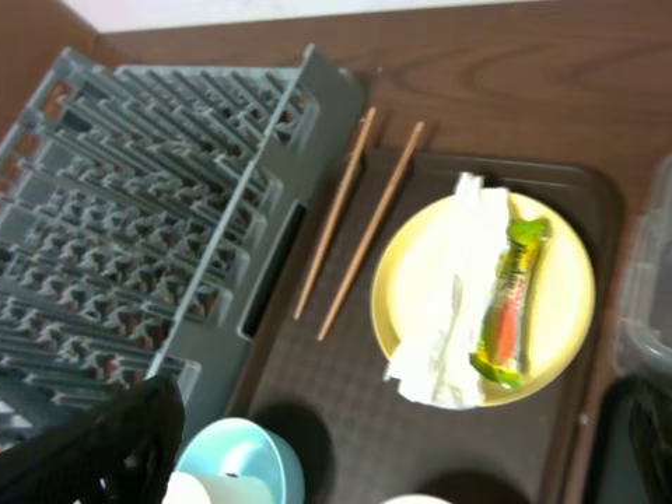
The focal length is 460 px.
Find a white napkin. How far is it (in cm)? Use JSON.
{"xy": [440, 382], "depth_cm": 36.0}
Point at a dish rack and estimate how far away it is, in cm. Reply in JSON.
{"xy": [132, 209], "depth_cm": 60.9}
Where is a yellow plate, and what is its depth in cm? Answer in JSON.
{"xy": [562, 294], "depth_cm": 35.5}
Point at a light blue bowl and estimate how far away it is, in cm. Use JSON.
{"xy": [234, 448], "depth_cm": 40.8}
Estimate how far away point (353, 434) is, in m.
0.388
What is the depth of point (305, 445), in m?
0.401
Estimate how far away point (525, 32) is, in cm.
48.3
